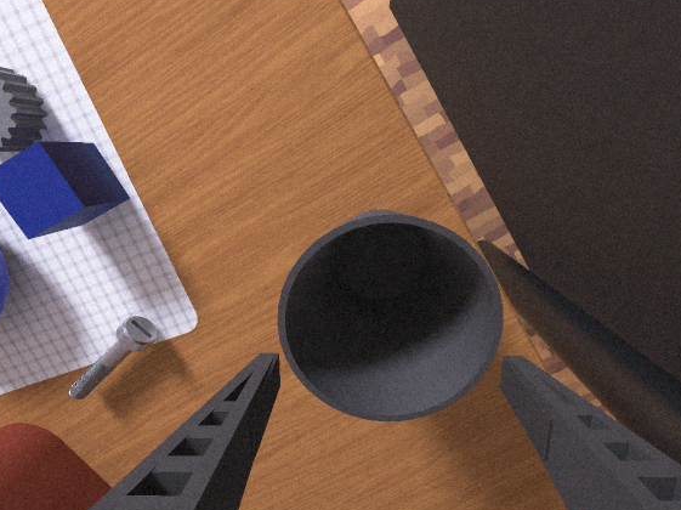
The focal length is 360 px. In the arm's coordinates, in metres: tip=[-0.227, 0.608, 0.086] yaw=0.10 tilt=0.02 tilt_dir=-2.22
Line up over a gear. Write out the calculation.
Gear: at (3, 109)
Where the gripper would land: (377, 255)
Offset right in the image ≈ -0.205 m
Offset up in the image ≈ 0.083 m
Image right, in the arm's axes = (cos(yaw), sin(yaw)) = (cos(0.10), sin(0.10)) = (0.995, 0.100)
Image up, in the arm's axes = (-sin(yaw), cos(yaw)) = (-0.100, 0.995)
Move = offset right * image right + offset up * image up = -0.205 * (0.995, 0.100) + 0.083 * (-0.100, 0.995) = (-0.212, 0.062) m
New position = tip + move = (-0.227, 0.608) + (-0.212, 0.062) = (-0.439, 0.670) m
Length of the move = sqrt((-0.212)^2 + 0.062^2) = 0.221 m
Already lined up (within 0.02 m)? 0.221 >= 0.02, so no
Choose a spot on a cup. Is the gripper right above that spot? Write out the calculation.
Cup: at (390, 317)
Where the gripper would land: (377, 255)
Offset right in the image ≈ 0.008 m
Offset up in the image ≈ -0.032 m
Image right, in the arm's axes = (cos(yaw), sin(yaw)) = (cos(0.10), sin(0.10)) = (0.995, 0.100)
Image up, in the arm's axes = (-sin(yaw), cos(yaw)) = (-0.100, 0.995)
Move = offset right * image right + offset up * image up = 0.008 * (0.995, 0.100) + (-0.032) * (-0.100, 0.995) = (0.011, -0.031) m
New position = tip + move = (-0.227, 0.608) + (0.011, -0.031) = (-0.216, 0.577) m
Length of the move = sqrt(0.011^2 + (-0.031)^2) = 0.033 m
Lined up (within 0.02 m)? 0.033 >= 0.02, so no
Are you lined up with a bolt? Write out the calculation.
Bolt: at (129, 340)
Where the gripper would land: (377, 255)
Offset right in the image ≈ -0.152 m
Offset up in the image ≈ -0.051 m
Image right, in the arm's axes = (cos(yaw), sin(yaw)) = (cos(0.10), sin(0.10)) = (0.995, 0.100)
Image up, in the arm's axes = (-sin(yaw), cos(yaw)) = (-0.100, 0.995)
Move = offset right * image right + offset up * image up = -0.152 * (0.995, 0.100) + (-0.051) * (-0.100, 0.995) = (-0.146, -0.066) m
New position = tip + move = (-0.227, 0.608) + (-0.146, -0.066) = (-0.373, 0.542) m
Length of the move = sqrt((-0.146)^2 + (-0.066)^2) = 0.160 m
Lined up (within 0.02 m)? 0.160 >= 0.02, so no
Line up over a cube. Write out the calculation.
Cube: at (55, 186)
Where the gripper would land: (377, 255)
Offset right in the image ≈ -0.167 m
Offset up in the image ≈ 0.044 m
Image right, in the arm's axes = (cos(yaw), sin(yaw)) = (cos(0.10), sin(0.10)) = (0.995, 0.100)
Image up, in the arm's axes = (-sin(yaw), cos(yaw)) = (-0.100, 0.995)
Move = offset right * image right + offset up * image up = -0.167 * (0.995, 0.100) + 0.044 * (-0.100, 0.995) = (-0.171, 0.027) m
New position = tip + move = (-0.227, 0.608) + (-0.171, 0.027) = (-0.398, 0.635) m
Length of the move = sqrt((-0.171)^2 + 0.027^2) = 0.173 m
Already lined up (within 0.02 m)? 0.173 >= 0.02, so no
